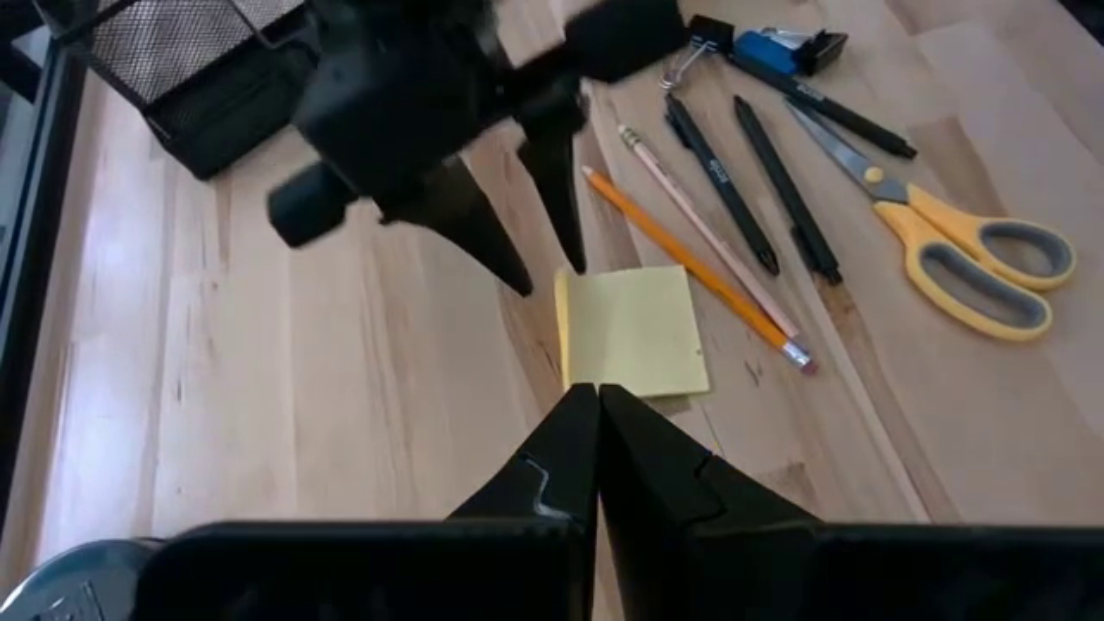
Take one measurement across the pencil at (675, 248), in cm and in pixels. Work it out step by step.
True span ≈ 18.7 cm
Endpoints: (583, 167), (815, 371)
Span in the image = √((815 - 583)² + (371 - 167)²) = 309 px
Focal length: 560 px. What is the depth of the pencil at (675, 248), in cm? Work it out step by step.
Distance from the camera = focal length · true span / span in the image = 560 · 18.7 / 309 = 33.9 cm
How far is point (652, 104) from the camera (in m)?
0.384
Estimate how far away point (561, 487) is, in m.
0.066
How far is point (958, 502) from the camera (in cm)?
26.2
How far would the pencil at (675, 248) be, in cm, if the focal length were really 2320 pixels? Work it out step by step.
Distance from the camera = focal length · true span / span in the image = 2320 · 18.7 / 309 = 140.4 cm
